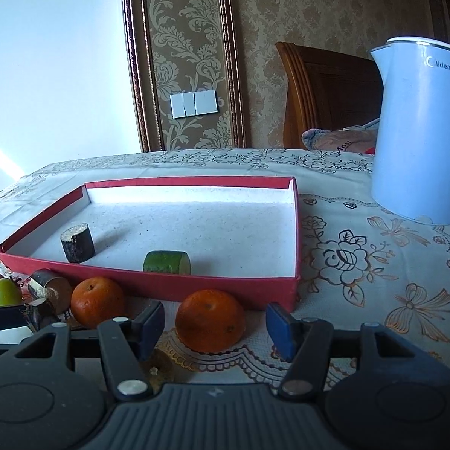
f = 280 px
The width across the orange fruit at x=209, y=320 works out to 4.4 centimeters.
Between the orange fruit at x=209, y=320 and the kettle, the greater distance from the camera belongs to the kettle.
